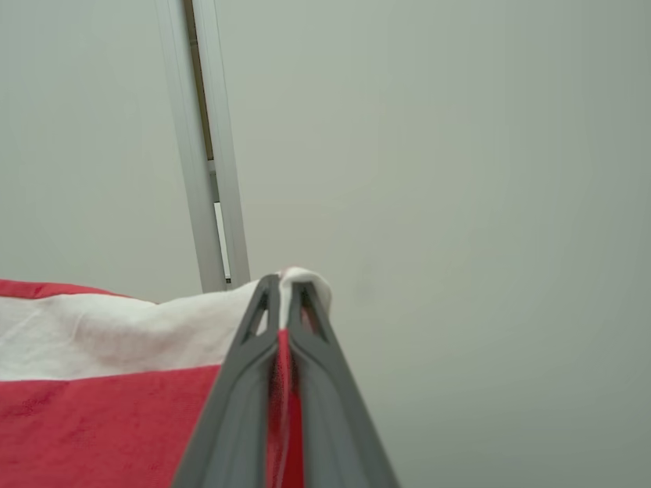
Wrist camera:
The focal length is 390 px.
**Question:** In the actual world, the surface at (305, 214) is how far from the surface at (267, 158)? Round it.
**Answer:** 0.10 metres.

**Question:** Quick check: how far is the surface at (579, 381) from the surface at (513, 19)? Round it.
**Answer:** 0.52 metres.

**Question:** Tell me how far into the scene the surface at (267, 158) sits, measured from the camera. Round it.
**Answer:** 0.56 metres.

